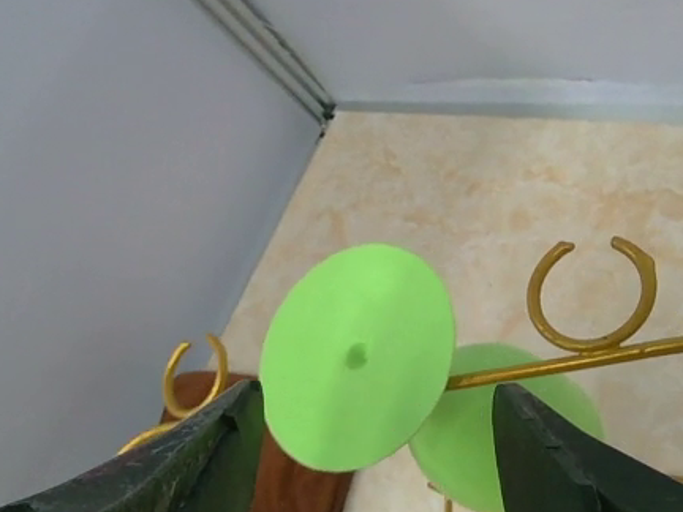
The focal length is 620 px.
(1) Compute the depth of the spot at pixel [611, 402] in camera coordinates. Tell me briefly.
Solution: Depth: 460 mm.
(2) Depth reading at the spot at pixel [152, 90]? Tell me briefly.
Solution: Maybe 742 mm.
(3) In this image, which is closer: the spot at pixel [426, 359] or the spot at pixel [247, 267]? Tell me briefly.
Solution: Closer: the spot at pixel [426, 359]
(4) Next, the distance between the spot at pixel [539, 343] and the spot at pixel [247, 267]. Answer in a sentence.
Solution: I'd say 433 mm.
